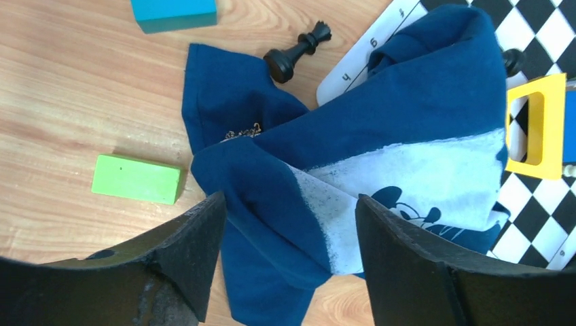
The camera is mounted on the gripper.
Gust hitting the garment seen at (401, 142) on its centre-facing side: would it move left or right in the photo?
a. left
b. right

b

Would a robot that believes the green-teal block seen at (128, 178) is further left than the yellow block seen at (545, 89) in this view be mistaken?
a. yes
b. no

b

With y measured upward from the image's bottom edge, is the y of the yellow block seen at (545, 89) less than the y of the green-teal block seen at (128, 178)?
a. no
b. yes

a

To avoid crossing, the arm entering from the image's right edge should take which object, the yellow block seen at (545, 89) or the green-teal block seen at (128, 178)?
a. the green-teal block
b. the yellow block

b

